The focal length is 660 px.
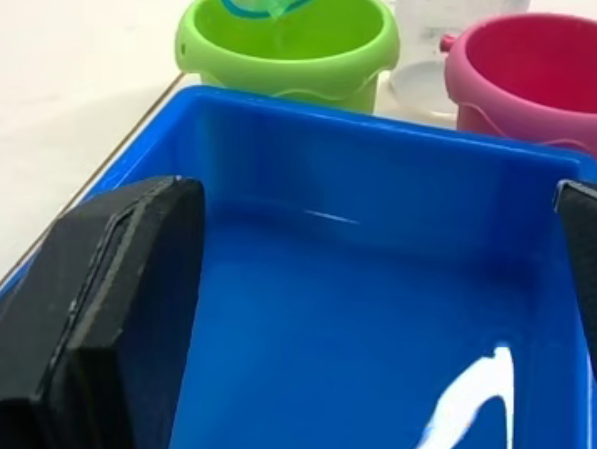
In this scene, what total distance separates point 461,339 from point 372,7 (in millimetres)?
177

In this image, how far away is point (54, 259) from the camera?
6.8 centimetres

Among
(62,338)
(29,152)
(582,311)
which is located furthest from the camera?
(29,152)

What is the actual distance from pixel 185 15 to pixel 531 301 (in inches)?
8.35

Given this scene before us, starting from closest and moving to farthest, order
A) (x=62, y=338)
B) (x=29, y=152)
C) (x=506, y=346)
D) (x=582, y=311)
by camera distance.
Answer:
(x=62, y=338) < (x=582, y=311) < (x=506, y=346) < (x=29, y=152)

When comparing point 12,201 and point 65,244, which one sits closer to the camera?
point 65,244

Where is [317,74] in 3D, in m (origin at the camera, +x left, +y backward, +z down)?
(-0.009, -0.297, -0.068)

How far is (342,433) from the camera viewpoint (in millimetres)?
243

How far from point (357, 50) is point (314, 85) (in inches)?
1.05

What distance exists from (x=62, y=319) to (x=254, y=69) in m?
0.249

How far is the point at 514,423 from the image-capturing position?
24.0 cm

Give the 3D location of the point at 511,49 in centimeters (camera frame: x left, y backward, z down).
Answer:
(-11.2, -33.8, -9.3)

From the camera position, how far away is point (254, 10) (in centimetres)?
34.2

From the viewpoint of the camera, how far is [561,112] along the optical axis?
276 mm

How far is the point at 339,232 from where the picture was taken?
12.43 inches

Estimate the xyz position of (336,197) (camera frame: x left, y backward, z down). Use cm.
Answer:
(-1.8, -30.9, -1.2)

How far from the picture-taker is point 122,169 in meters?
0.244

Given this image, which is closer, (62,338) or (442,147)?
(62,338)

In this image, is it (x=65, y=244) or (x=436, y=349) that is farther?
(x=436, y=349)

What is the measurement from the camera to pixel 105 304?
2.50 inches

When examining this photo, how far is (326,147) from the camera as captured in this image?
0.969 ft

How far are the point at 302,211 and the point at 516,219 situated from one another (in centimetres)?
10.1
